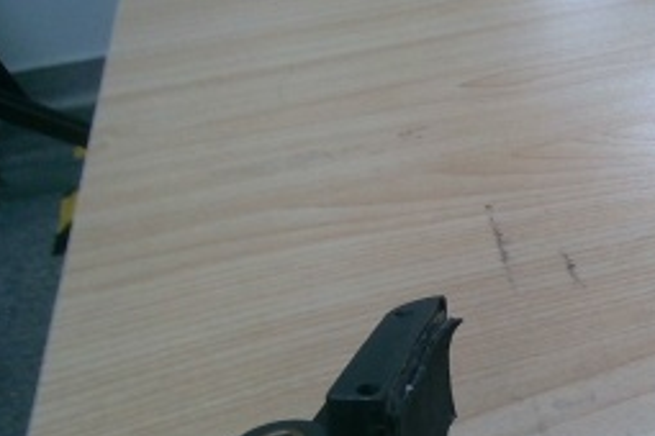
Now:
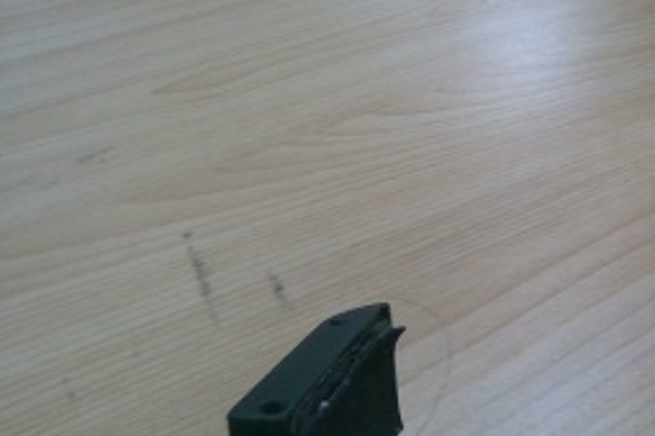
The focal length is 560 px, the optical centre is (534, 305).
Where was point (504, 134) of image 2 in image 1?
out of view
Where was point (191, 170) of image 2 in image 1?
[492, 153]
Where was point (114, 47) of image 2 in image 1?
[429, 47]
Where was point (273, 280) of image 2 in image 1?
[565, 258]
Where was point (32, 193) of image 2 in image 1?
[364, 156]
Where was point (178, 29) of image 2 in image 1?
[481, 36]
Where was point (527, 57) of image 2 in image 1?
out of view
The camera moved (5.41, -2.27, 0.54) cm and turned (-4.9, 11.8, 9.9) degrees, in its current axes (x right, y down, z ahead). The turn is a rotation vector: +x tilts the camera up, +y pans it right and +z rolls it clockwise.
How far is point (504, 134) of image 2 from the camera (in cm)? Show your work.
In image 1: out of view, so can't triangulate
Depth by eye ~ 22.9 cm
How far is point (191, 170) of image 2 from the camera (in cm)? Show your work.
In image 1: (492, 153)
Lens distortion: small
With the camera's turn undone = (492, 153) rotated by (4.9, -11.8, -9.9) degrees = (338, 113)
Parallax in x = 338 - 191 = 147 px
Pixels from centre = 338 - 534 = -196 px
Depth = (focal length * move right - pixels from centre * move ahead) / parallax = (560 * 5.41 - (-196) * 0.54) / 147 = (3029.6 - (-105.84)) / 147 = 3135.44 / 147 = 21.3 cm
